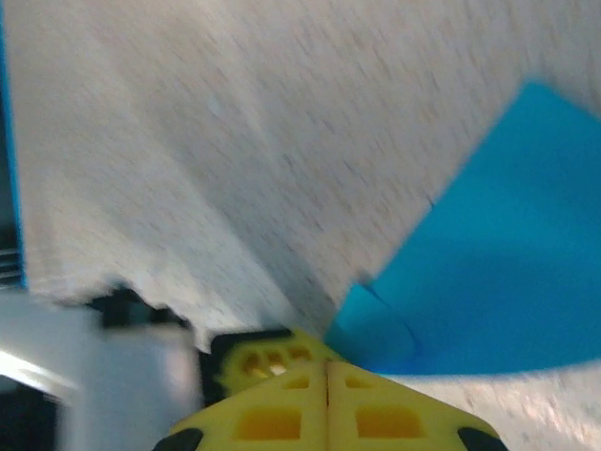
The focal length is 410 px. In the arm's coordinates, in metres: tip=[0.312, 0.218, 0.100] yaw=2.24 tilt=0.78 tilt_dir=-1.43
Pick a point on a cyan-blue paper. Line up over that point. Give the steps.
Cyan-blue paper: at (526, 272)
Going straight down, the gripper lands at: (472, 302)
Gap right in the image ≈ 0.018 m
Gap up in the image ≈ 0.014 m
Image right, in the arm's axes = (cos(yaw), sin(yaw)) = (cos(2.24), sin(2.24)) = (-0.620, 0.784)
Image up, in the arm's axes = (-sin(yaw), cos(yaw)) = (-0.784, -0.620)
Move = gap right × image right + gap up × image up = 0.018 × (-0.620, 0.784) + 0.014 × (-0.784, -0.620) = (-0.022, 0.005) m
Target = tip + move = (0.312, 0.218) + (-0.022, 0.005) = (0.290, 0.223) m
Length of the move = √((-0.022)² + 0.005²) = 0.023 m
Lined up already (within 0.02 m)? 0.023 ≥ 0.02, so no
